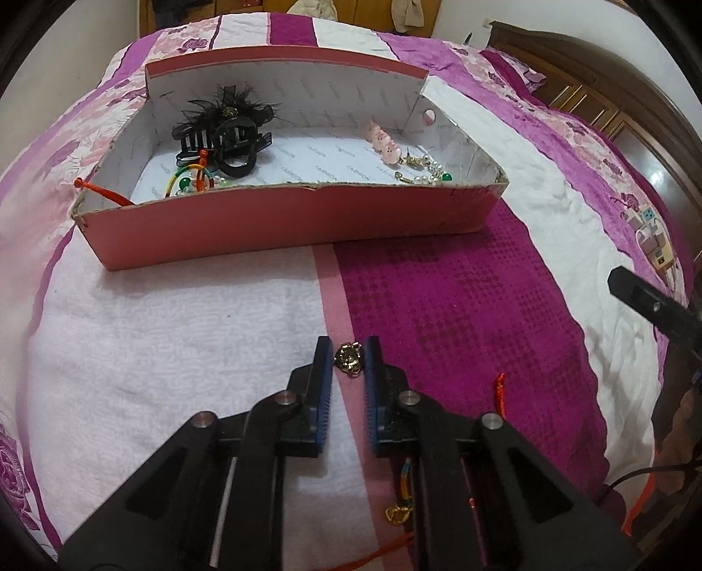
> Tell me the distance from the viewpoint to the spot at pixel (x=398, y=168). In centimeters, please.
22.0
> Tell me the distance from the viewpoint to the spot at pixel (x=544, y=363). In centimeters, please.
13.1
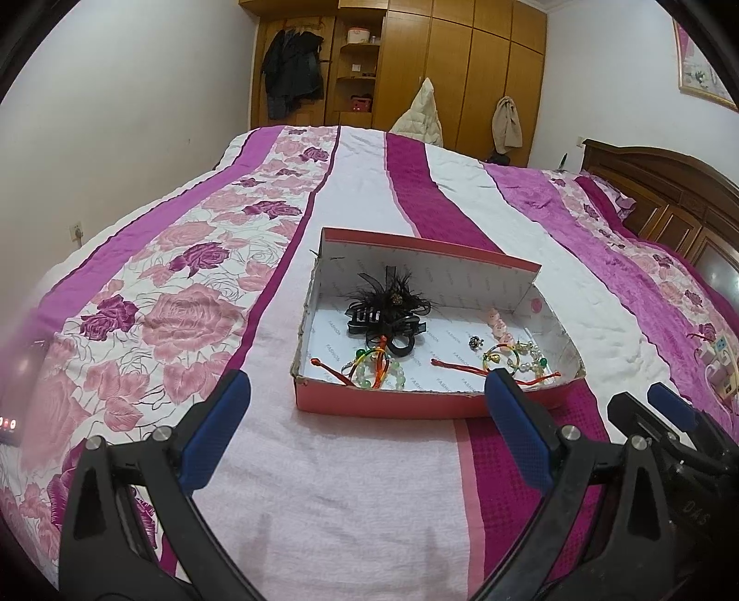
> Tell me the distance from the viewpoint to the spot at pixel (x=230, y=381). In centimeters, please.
9.3
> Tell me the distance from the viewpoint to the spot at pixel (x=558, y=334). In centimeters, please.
27.5
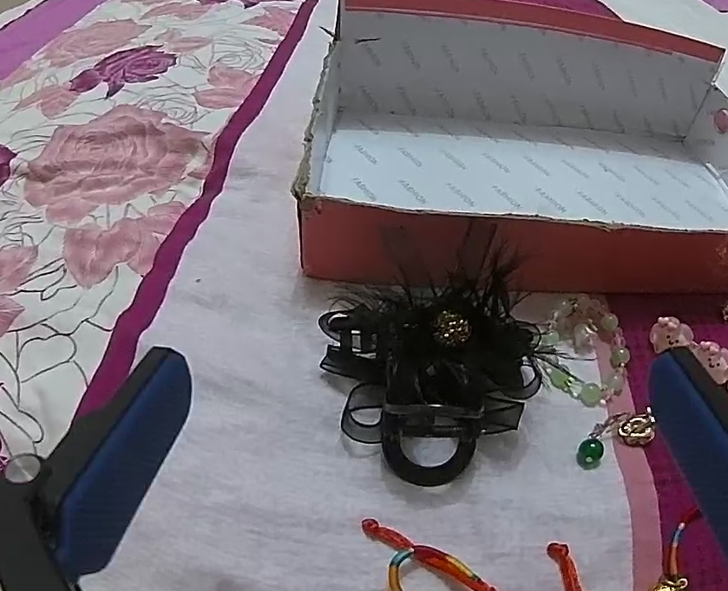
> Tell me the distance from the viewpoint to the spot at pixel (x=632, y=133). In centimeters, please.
34.8
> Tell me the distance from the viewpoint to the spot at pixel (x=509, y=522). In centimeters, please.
16.8
